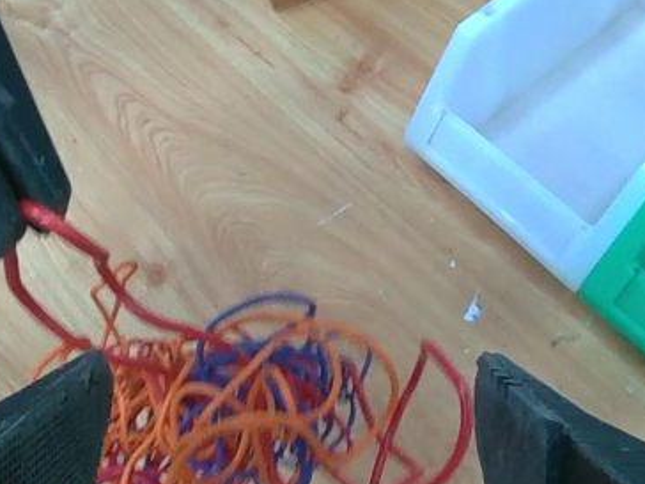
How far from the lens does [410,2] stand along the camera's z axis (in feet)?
1.589

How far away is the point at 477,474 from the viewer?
344 mm

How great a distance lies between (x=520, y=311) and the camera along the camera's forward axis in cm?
37.7

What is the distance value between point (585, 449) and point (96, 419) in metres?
0.086

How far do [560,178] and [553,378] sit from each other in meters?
0.111

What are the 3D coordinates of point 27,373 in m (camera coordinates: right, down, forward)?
(-0.159, 0.071, 0.409)

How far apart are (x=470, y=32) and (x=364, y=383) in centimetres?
17.6

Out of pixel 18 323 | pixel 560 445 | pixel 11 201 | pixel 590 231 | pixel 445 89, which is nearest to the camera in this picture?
pixel 560 445

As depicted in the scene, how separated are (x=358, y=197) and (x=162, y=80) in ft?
0.523

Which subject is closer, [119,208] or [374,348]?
[374,348]

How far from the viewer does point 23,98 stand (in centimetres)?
11.6

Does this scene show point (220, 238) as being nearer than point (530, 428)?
No

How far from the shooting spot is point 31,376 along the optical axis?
1.337 ft

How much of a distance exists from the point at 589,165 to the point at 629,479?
34.9cm

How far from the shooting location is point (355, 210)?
42.1 centimetres

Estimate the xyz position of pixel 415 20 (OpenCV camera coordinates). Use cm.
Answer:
(5.8, -13.7, 47.7)

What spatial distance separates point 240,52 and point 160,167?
9.4 cm

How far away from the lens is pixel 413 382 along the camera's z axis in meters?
0.369

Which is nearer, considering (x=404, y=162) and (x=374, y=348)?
(x=374, y=348)

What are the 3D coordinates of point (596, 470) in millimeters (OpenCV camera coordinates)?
(31, 26, 86)

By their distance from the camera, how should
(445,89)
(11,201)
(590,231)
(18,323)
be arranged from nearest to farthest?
1. (11,201)
2. (590,231)
3. (445,89)
4. (18,323)

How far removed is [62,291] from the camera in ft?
1.406

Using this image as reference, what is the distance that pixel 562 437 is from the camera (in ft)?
0.319
